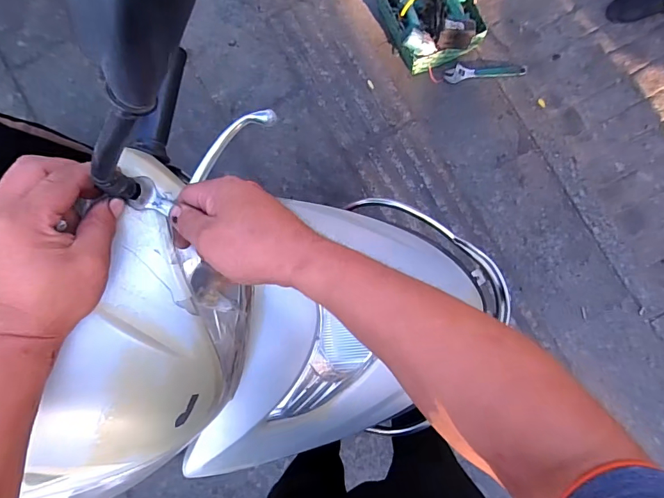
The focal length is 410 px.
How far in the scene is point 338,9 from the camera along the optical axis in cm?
156.3

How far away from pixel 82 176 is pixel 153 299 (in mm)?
125

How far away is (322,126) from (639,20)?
4.047ft

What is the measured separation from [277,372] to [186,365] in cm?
18.6

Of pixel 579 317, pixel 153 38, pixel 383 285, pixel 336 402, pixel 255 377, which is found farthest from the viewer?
pixel 579 317

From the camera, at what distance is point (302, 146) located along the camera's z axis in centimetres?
149.1

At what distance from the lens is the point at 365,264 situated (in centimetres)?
30.8

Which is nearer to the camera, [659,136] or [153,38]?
[153,38]

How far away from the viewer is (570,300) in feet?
4.858

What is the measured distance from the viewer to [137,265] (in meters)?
0.370

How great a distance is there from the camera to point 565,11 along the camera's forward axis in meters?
1.535

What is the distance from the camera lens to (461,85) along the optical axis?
1.516 meters

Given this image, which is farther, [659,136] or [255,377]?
[659,136]

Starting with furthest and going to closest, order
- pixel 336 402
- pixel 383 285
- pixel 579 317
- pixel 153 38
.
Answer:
pixel 579 317 → pixel 336 402 → pixel 383 285 → pixel 153 38

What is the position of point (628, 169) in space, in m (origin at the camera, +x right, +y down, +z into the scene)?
(1.092, -0.291, 1.507)

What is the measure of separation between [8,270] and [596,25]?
1.942 metres

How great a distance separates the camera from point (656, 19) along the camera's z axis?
1503mm

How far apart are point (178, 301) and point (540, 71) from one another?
163.5 cm

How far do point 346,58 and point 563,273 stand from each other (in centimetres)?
112.5

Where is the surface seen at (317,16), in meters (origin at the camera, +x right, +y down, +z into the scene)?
(-0.054, -0.887, 1.562)

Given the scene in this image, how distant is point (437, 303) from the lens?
0.301m

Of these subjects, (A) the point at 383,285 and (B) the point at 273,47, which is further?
(B) the point at 273,47

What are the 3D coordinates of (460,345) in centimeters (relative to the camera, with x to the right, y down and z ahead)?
(9.0, 6.8, 28.9)
